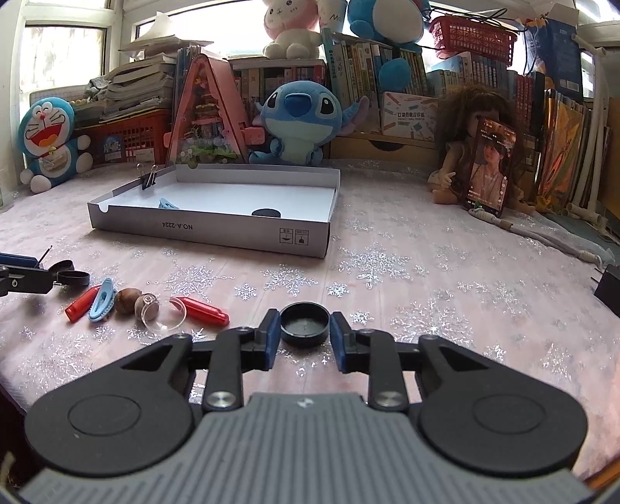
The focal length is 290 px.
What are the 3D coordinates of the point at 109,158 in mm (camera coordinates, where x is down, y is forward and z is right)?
(-237, 619, -530)

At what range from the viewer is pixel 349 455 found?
1.60 inches

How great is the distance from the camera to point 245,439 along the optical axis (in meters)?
0.04

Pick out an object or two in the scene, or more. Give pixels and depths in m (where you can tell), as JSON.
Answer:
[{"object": "doll", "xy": [461, 155], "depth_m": 0.453}, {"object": "clear suction cup", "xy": [163, 316]}, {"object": "blue hair clip", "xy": [102, 301], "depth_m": 0.172}, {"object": "grey-white cardboard tray", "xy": [209, 233], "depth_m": 0.267}, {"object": "black cap", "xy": [305, 324], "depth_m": 0.161}, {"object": "binder clip", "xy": [147, 176], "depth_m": 0.395}]

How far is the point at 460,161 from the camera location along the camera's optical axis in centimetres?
45.5

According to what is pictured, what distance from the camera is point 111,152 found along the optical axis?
0.61m

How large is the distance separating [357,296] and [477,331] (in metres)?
0.10

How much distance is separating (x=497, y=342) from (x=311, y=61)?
590mm

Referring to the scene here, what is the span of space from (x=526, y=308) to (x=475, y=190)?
0.27 m

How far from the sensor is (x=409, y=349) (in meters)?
0.09

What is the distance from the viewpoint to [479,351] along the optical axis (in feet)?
0.52

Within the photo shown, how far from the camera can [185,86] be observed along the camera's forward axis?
0.44 m

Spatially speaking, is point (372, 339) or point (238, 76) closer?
point (372, 339)

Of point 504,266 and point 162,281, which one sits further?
point 504,266

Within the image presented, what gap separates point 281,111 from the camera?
0.46 meters

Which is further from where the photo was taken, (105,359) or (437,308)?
(437,308)

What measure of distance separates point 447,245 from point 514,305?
112 mm

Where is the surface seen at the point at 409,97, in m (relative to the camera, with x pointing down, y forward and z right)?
(-0.305, 0.511, 0.210)
